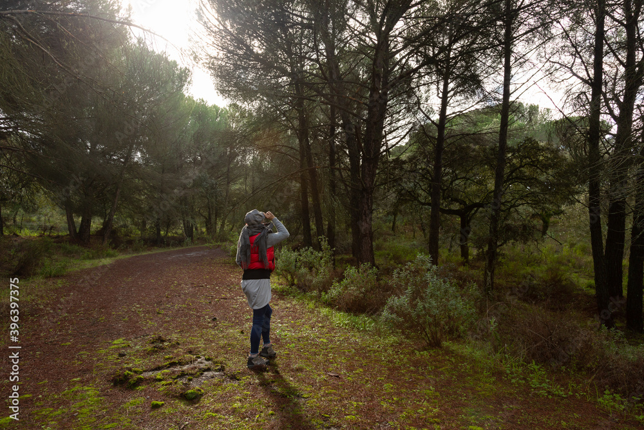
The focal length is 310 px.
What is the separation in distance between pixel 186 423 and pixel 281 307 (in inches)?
172

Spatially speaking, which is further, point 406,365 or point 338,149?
point 338,149

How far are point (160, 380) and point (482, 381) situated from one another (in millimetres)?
3641

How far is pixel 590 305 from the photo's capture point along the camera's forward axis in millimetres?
10320

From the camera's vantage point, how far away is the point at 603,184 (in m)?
6.09

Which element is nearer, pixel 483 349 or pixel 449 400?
pixel 449 400

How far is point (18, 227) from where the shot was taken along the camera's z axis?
1005 inches

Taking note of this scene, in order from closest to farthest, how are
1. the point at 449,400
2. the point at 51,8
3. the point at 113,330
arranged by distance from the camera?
1. the point at 449,400
2. the point at 113,330
3. the point at 51,8

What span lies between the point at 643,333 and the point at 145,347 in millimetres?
11873

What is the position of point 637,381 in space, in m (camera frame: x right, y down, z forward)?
(3.46, 1.82, 3.45)

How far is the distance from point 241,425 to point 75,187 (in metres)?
11.0

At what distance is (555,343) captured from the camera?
4.20 meters

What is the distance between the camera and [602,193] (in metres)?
6.42

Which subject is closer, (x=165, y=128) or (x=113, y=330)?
(x=113, y=330)

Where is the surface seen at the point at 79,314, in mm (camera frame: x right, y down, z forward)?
(-4352, 1792, 5645)

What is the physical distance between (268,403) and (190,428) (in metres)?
0.73

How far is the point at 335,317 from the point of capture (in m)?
6.11

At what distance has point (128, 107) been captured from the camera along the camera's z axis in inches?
308

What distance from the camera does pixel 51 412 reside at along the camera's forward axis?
8.84 ft

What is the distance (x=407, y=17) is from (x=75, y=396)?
26.7 feet

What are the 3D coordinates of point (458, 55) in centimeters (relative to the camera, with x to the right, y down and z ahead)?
(291, -340, 670)

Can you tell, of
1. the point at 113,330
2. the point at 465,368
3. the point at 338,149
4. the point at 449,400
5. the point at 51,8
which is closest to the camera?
the point at 449,400

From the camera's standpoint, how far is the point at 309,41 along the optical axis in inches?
321
